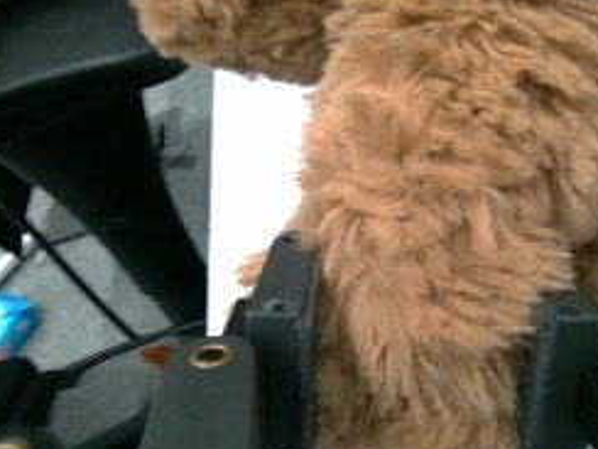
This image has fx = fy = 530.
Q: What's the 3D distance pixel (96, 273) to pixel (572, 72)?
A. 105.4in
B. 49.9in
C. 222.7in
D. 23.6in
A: B.
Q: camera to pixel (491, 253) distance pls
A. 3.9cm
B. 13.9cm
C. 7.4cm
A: C.
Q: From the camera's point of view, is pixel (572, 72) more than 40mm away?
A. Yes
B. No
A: A.
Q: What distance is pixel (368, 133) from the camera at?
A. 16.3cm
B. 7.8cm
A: B.
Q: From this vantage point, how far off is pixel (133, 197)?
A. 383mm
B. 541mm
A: A.
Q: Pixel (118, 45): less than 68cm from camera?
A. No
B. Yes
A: B.
